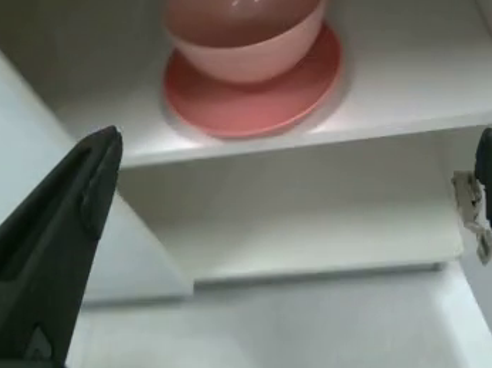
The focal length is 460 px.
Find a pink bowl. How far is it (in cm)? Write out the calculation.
Pixel: (245, 12)
Endpoints: (164, 17), (323, 17)
Size in the image = 323 - 164 = 159 px
True size ≈ 14.0 cm
Distance from the camera = focal length · true size / size in the image = 460 · 14.0 / 159 = 40.5 cm
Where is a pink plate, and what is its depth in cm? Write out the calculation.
Pixel: (229, 110)
Endpoints: (168, 102), (337, 72)
Size in the image = √((337 - 168)² + (102 - 72)²) = 172 px
True size ≈ 15.2 cm
Distance from the camera = focal length · true size / size in the image = 460 · 15.2 / 172 = 40.7 cm
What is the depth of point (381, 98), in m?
0.392
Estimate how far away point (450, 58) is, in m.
0.405
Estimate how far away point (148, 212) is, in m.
0.702
